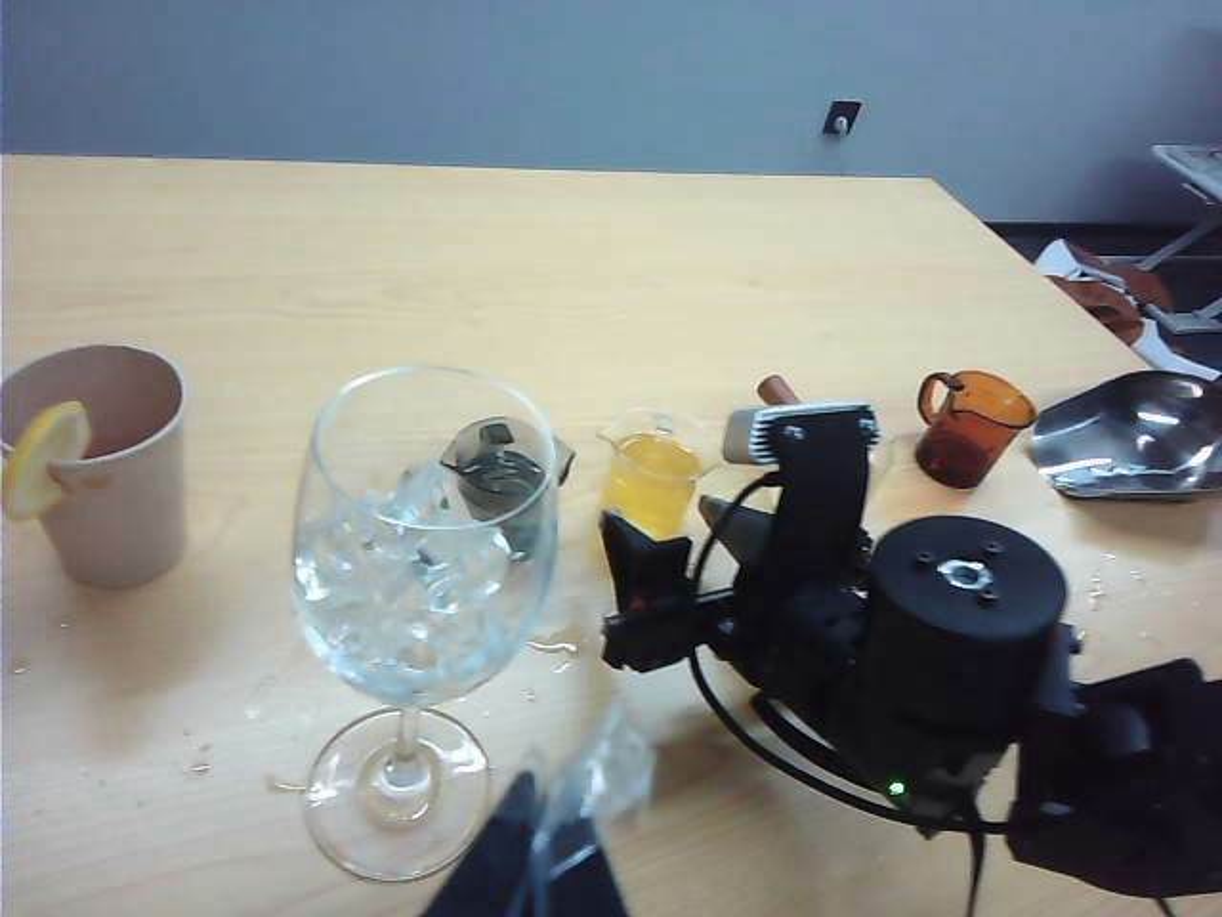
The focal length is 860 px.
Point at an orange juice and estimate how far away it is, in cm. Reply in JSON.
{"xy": [655, 469], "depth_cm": 48.8}
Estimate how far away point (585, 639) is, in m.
0.440
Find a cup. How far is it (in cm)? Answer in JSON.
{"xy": [117, 530], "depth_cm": 37.3}
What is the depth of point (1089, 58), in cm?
251.4
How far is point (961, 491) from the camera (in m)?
0.597
